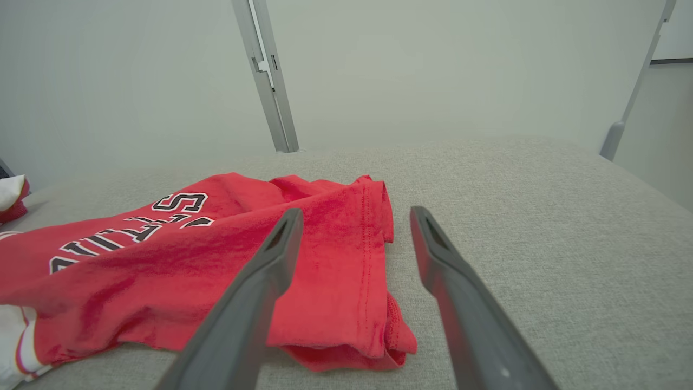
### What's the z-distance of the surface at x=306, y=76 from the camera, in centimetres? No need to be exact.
Approximately 70 cm.

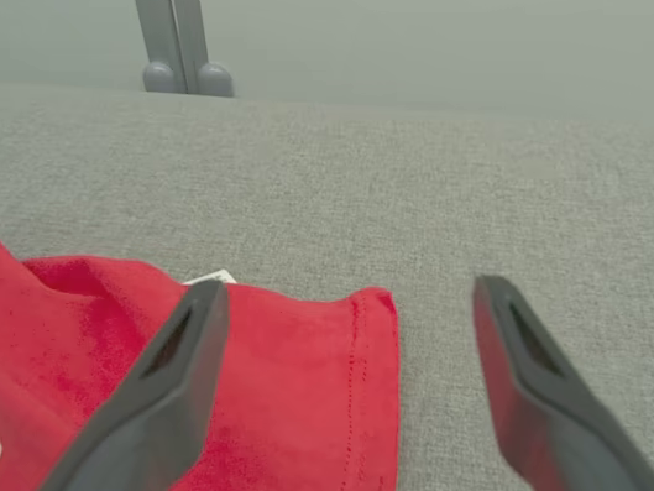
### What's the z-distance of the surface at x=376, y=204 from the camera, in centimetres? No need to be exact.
Approximately 30 cm.

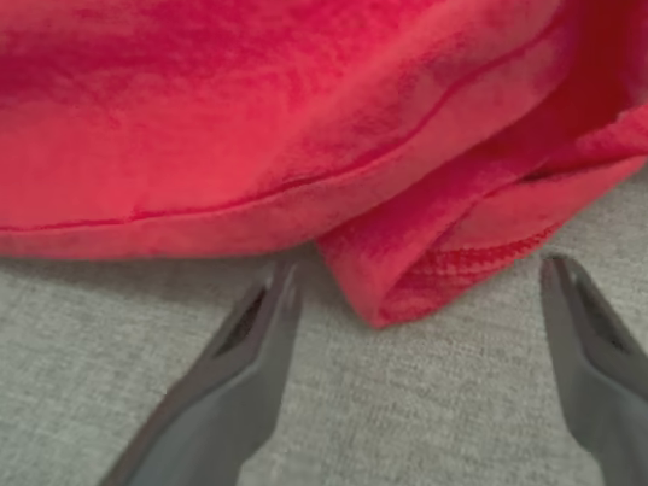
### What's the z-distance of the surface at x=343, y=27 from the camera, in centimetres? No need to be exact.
Approximately 11 cm.

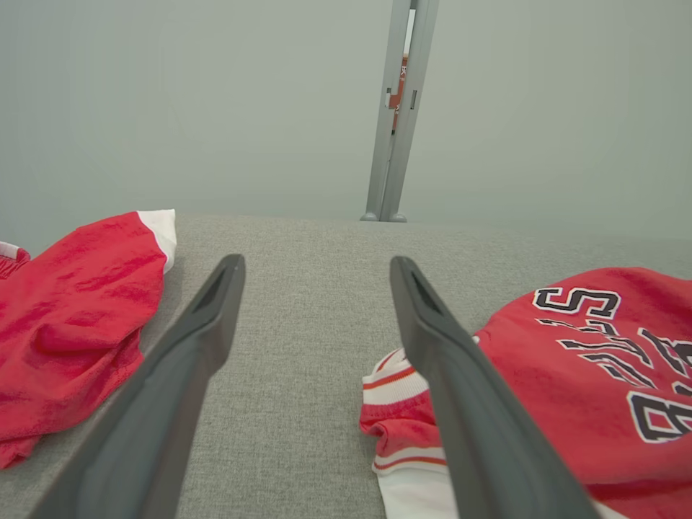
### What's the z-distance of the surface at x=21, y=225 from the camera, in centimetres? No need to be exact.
Approximately 70 cm.

